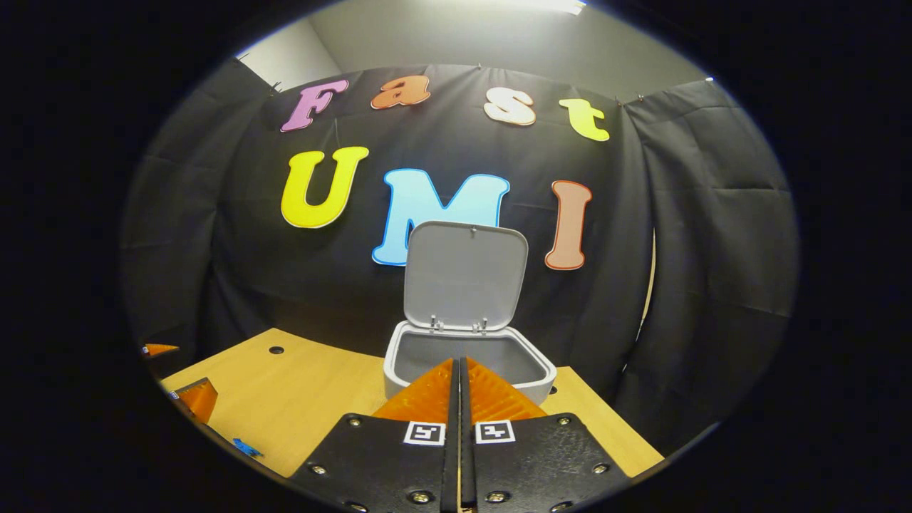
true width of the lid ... 18.5 cm
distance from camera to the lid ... 33.6 cm
